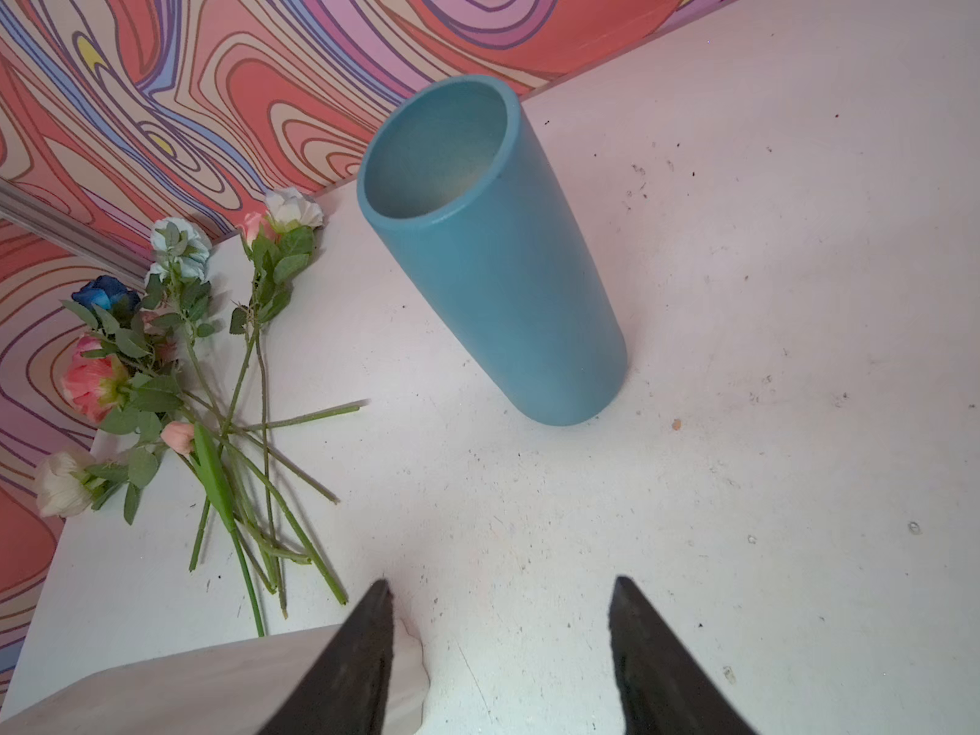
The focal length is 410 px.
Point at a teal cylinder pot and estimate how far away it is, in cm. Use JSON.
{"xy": [462, 203], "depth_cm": 14.3}
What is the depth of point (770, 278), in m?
0.303
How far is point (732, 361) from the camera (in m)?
0.294
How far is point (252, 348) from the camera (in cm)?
53.2
